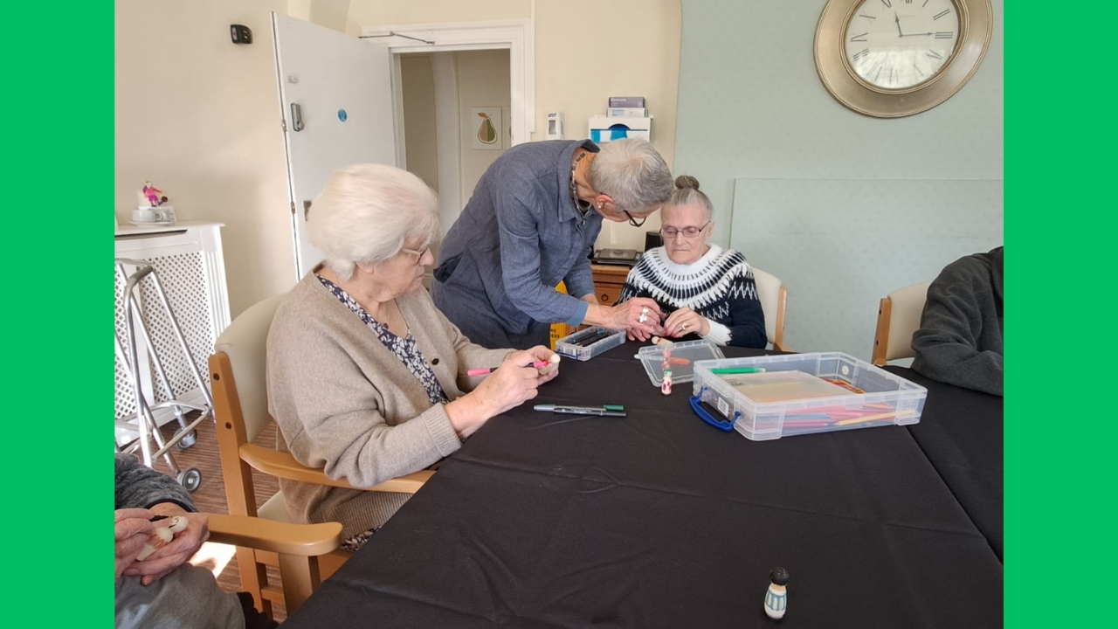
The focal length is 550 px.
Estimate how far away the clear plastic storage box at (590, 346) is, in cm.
157.6
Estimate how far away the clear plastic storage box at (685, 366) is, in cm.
147.4
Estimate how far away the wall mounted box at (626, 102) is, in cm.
311.9
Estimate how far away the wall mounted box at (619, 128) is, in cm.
312.9
